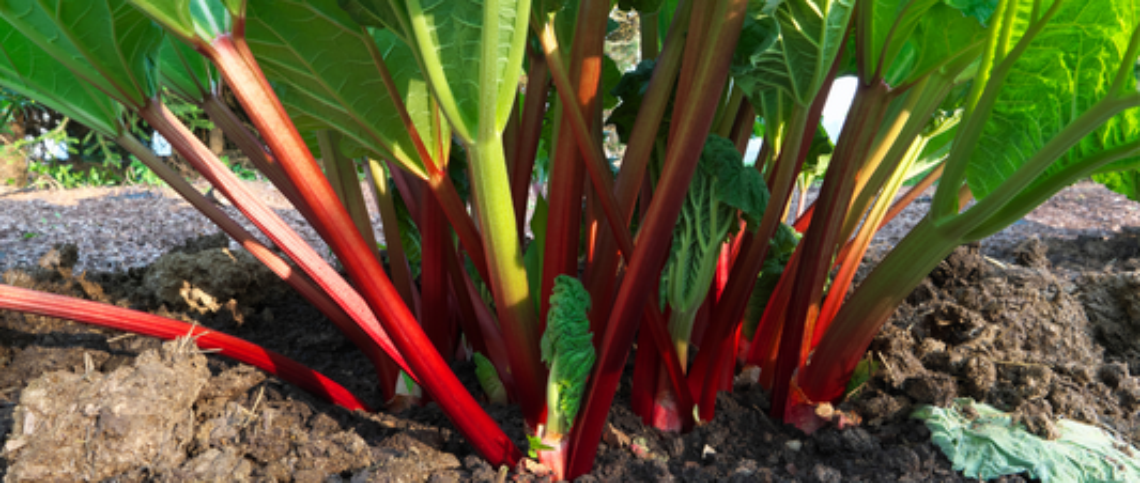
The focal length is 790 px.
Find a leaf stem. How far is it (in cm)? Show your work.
Pixel: (360, 255)
Opposite edges: (214, 41), (497, 460)
Apparent size = √((497 − 214)² + (460 − 41)²) = 506 px
Real size ≈ 36.3 cm
Distance from the camera = focal length × real size / apparent size = 790 × 36.3 / 506 = 56.7 cm
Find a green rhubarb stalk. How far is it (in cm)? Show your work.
Pixel: (706, 231)
Opposite edges: (681, 364), (734, 146)
Apparent size = √((734 − 681)² + (364 − 146)²) = 224 px
Real size ≈ 17.9 cm
Distance from the camera = focal length × real size / apparent size = 790 × 17.9 / 224 = 63.1 cm
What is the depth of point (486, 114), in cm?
50.2
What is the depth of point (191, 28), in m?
0.482
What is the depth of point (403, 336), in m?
0.578
